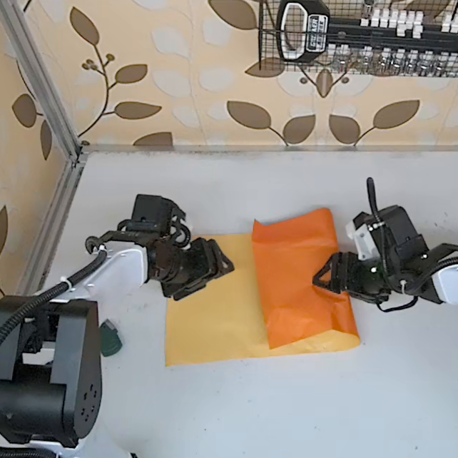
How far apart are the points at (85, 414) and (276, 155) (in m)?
0.811
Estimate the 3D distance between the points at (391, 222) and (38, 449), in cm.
51.3
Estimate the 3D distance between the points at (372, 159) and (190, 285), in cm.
56.3
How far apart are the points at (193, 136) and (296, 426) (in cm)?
69.5
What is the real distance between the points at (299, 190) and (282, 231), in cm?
22.3
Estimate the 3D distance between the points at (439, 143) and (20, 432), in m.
1.041
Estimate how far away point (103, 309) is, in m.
0.557
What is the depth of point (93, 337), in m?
0.497
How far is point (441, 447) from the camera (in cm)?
82.1
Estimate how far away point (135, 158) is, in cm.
122.9
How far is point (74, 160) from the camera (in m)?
1.244
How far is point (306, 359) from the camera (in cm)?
91.5
